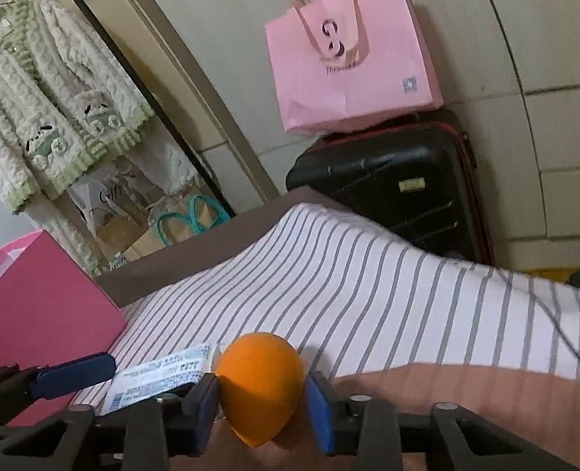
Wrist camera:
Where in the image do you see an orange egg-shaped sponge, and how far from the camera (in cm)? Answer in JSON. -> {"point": [259, 386], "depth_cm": 12.9}
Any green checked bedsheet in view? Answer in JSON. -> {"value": false}
